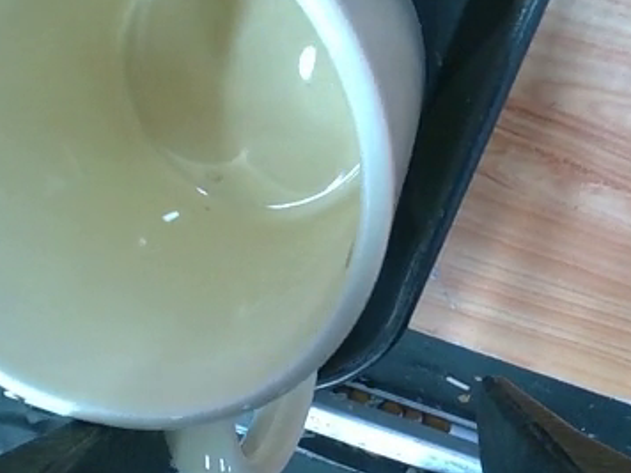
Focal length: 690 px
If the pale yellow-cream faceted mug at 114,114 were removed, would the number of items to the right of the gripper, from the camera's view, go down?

no

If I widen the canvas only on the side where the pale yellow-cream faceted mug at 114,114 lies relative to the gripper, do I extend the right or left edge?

left

